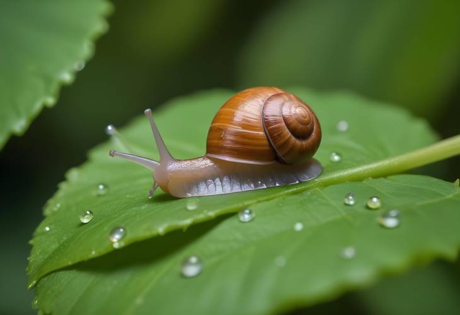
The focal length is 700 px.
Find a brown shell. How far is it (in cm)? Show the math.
Pixel: (264, 128)
Edges: (208, 132), (319, 127)
Span in pixels = √((319 − 208)² + (132 − 127)²) = 111 px
True span ≈ 2.3 cm
Depth = focal length × true span / span in pixels = 700 × 2.3 / 111 = 14.5 cm
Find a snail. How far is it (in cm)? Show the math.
Pixel: (243, 147)
Edges: (111, 154), (319, 124)
Span in pixels = √((319 − 111)² + (154 − 124)²) = 210 px
True span ≈ 4.3 cm
Depth = focal length × true span / span in pixels = 700 × 4.3 / 210 = 14.3 cm
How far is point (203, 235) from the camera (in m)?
0.120
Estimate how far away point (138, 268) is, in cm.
12.1
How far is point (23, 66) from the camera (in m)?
0.144
